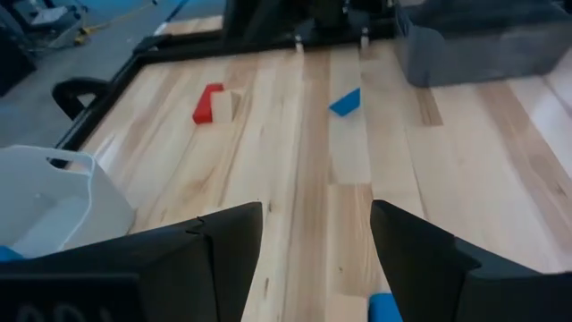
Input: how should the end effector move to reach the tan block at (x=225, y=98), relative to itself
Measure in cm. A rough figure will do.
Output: I'd say 10 centimeters left, 0 centimeters up and 31 centimeters forward.
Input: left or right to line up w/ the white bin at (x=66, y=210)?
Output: Pretty sure it's left.
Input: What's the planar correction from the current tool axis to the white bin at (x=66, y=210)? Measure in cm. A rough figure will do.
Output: The in-plane displacement from the gripper axis to the white bin at (x=66, y=210) amounts to 27 centimeters left and 11 centimeters down.
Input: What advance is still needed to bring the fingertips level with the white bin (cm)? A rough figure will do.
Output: 20 centimeters.
